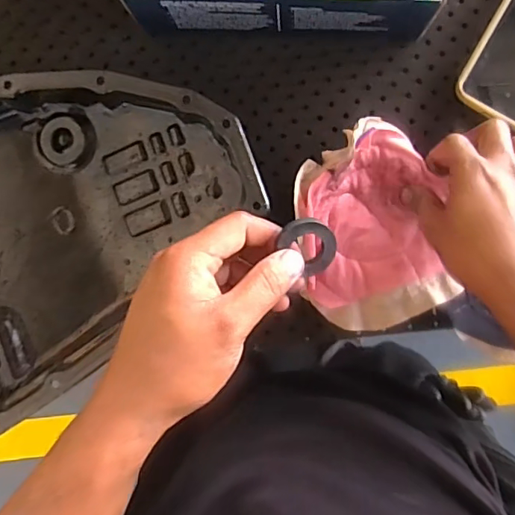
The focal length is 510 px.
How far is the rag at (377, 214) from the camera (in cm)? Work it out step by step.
Opposite edges: (372, 116), (372, 332)
Physical span ≈ 17.4 cm
Span in pixels = 332 - 116 = 216 px
Distance from the camera = focal length * physical span / span in pixels = 510 * 17.4 / 216 = 41.1 cm
